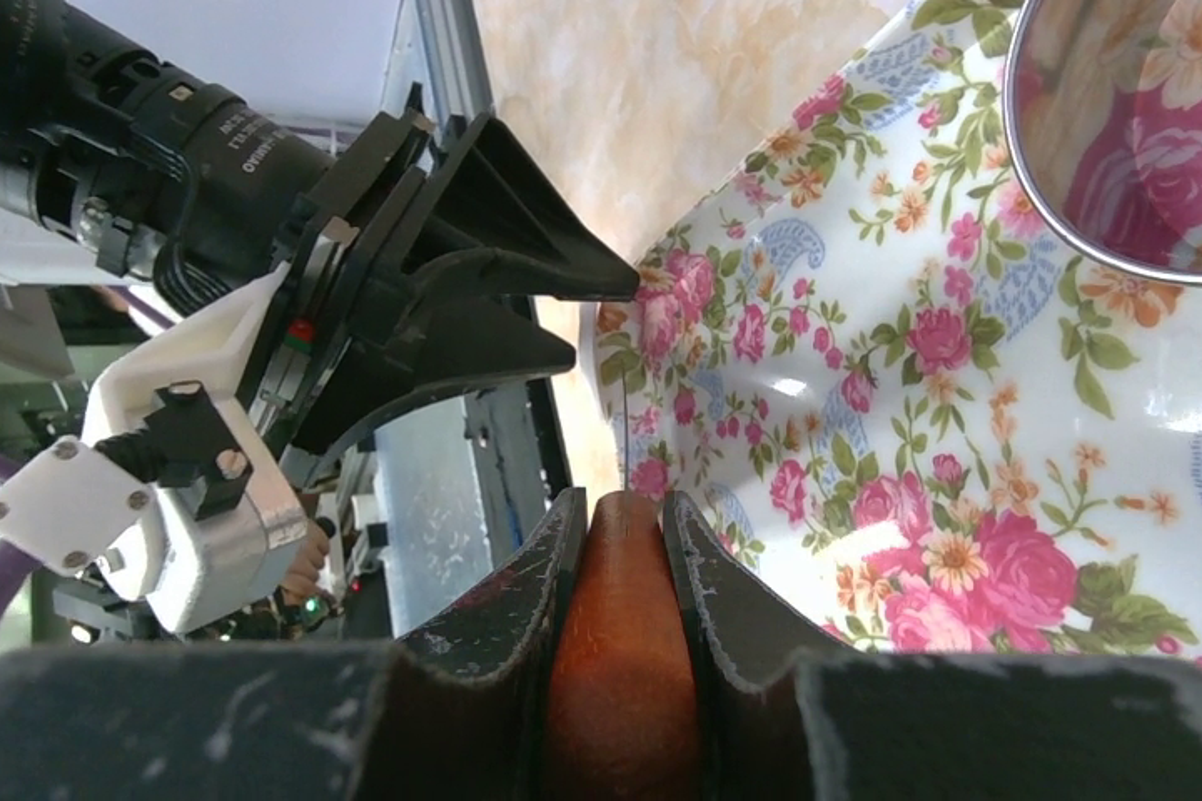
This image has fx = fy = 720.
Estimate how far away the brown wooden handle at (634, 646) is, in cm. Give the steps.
Real span ≈ 1.3 cm
Edge pixels: (558, 646), (686, 646)
Span in the image = 686 - 558 = 128 px
Distance from the camera = focal length · real span / span in the image = 720 · 1.3 / 128 = 7.3 cm
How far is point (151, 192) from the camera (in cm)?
18.3
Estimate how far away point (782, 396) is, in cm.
23.2
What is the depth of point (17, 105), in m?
0.158
